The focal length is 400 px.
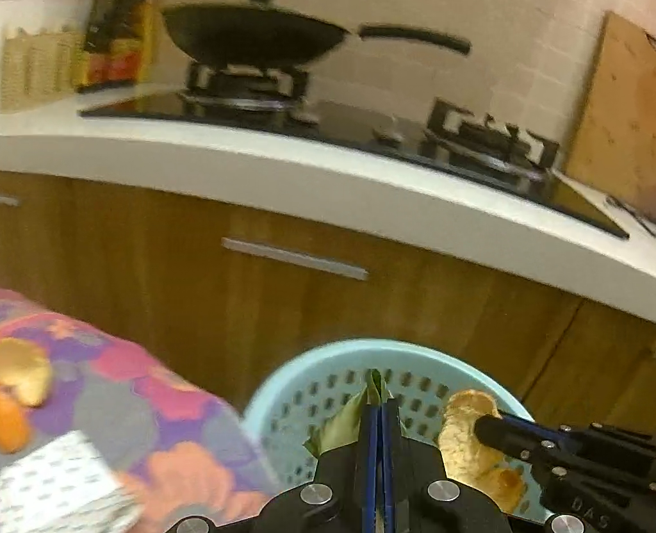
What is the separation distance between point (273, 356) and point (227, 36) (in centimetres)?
44.4

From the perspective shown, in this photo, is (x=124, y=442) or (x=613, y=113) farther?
(x=613, y=113)

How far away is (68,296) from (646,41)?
4.088 ft

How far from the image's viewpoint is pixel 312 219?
36.2 centimetres

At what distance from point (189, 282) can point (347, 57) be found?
64.0 cm

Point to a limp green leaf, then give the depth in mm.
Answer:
(345, 428), 131 mm

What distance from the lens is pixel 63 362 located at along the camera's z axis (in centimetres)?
22.4

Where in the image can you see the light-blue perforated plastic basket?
(285, 399)

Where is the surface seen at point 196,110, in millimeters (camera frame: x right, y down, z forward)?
(-175, -205, 467)

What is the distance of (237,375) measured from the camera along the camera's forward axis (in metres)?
0.480

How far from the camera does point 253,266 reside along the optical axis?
40.0 centimetres

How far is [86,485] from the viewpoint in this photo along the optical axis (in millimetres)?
148

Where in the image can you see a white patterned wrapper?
(60,508)

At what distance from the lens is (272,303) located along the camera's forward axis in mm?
419

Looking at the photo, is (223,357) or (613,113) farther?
(613,113)

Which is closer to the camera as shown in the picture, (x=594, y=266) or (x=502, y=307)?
(x=594, y=266)

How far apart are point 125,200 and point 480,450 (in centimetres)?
40.6

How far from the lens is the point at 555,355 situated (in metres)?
0.383

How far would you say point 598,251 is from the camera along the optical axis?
0.302m

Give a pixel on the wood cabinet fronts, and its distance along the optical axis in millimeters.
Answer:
[432, 302], 382 millimeters

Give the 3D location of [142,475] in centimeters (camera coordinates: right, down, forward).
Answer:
(-10.3, 10.5, 17.1)
